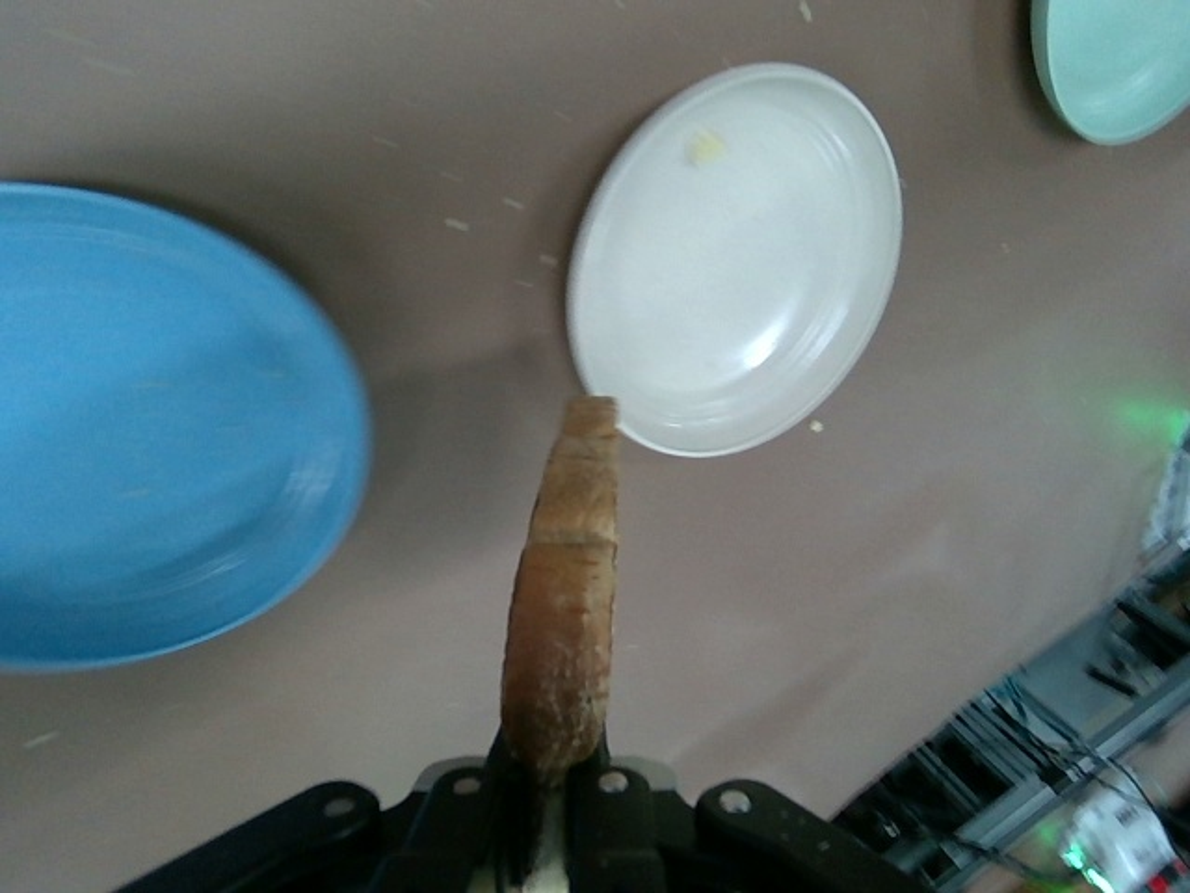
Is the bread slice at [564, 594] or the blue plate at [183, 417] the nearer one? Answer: Looks like the bread slice.
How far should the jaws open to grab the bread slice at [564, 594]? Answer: It measures about 1.8 centimeters.
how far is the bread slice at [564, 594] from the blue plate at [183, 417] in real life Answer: Best guess: 23.9 centimeters.
